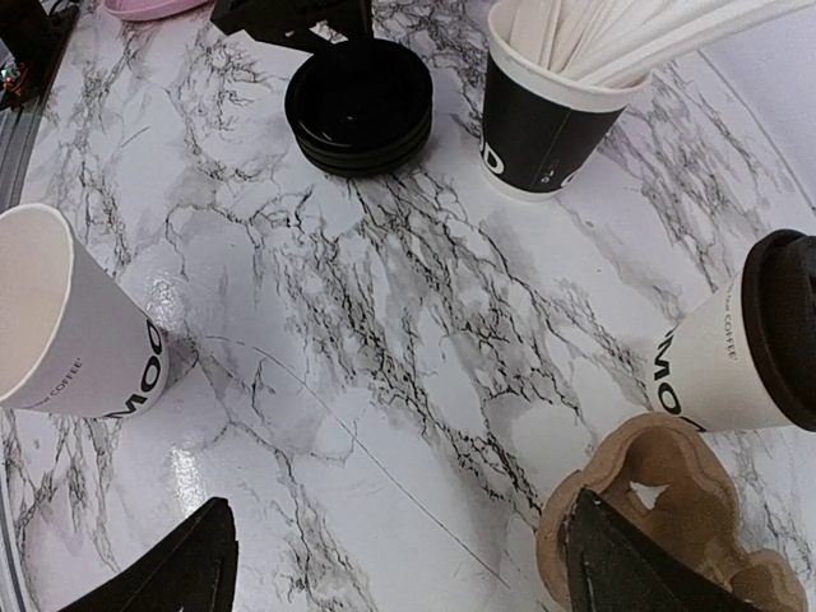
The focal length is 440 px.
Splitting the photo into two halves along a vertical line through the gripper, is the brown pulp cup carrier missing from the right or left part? Left.
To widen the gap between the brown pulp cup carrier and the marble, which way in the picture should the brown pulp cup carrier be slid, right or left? Right.
